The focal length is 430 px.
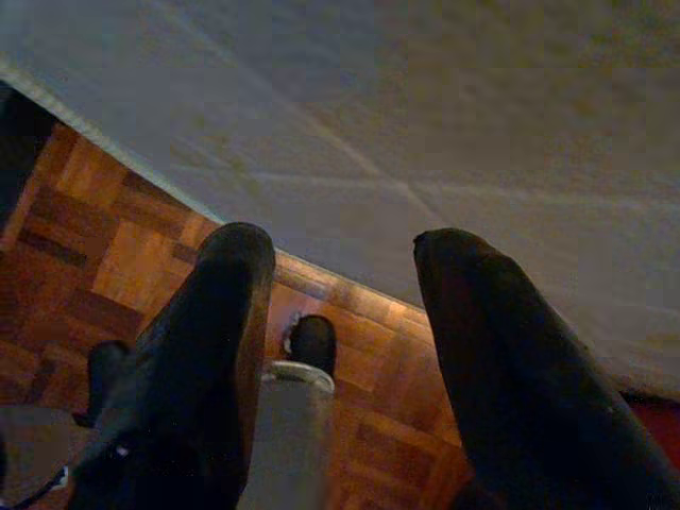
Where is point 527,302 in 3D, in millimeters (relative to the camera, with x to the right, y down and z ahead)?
(29, 8, 67)

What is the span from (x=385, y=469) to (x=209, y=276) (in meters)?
0.704

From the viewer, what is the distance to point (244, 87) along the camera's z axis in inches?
5.31

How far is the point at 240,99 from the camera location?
0.476 feet

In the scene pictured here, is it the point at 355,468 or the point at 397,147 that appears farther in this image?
the point at 355,468

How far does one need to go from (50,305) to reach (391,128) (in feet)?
2.428

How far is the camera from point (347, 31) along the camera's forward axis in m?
0.086

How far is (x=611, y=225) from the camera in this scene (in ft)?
0.412

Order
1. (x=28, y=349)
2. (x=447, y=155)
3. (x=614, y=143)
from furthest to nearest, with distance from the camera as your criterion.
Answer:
(x=28, y=349)
(x=447, y=155)
(x=614, y=143)

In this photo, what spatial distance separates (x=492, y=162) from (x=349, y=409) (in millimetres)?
628

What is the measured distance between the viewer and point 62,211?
68.2cm

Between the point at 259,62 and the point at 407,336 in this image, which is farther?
the point at 407,336

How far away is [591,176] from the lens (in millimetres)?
104

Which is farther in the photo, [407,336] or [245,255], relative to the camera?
[407,336]

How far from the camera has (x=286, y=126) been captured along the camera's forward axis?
153 millimetres

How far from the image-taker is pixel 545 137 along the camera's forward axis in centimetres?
9.8

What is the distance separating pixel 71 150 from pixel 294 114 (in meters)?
0.694

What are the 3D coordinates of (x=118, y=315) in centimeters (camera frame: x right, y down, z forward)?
(-34.7, 10.3, 67.5)

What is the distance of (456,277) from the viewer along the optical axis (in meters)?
0.080

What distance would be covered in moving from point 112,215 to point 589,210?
2.320 feet

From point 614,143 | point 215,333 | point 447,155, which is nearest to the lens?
point 215,333

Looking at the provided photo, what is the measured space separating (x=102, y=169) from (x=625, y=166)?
74.4 cm

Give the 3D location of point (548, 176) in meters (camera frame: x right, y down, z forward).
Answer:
(0.055, -0.019, 0.113)
